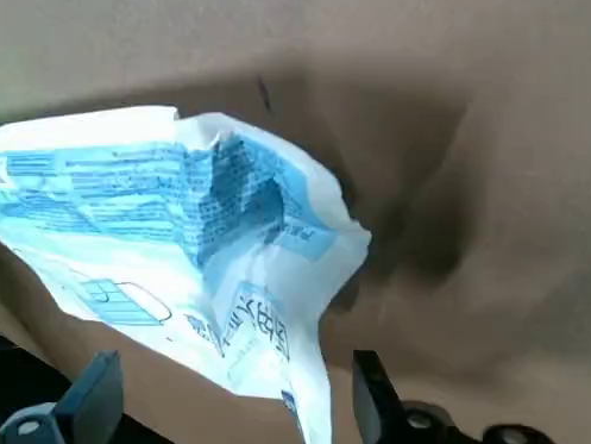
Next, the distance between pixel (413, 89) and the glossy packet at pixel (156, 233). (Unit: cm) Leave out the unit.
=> 8.6
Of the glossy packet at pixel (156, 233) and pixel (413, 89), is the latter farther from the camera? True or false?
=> False
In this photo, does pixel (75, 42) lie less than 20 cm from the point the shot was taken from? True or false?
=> True
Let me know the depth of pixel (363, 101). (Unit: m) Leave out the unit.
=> 0.100
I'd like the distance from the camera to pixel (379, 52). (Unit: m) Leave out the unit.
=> 0.090
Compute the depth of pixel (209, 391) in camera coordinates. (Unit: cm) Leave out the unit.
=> 31.5
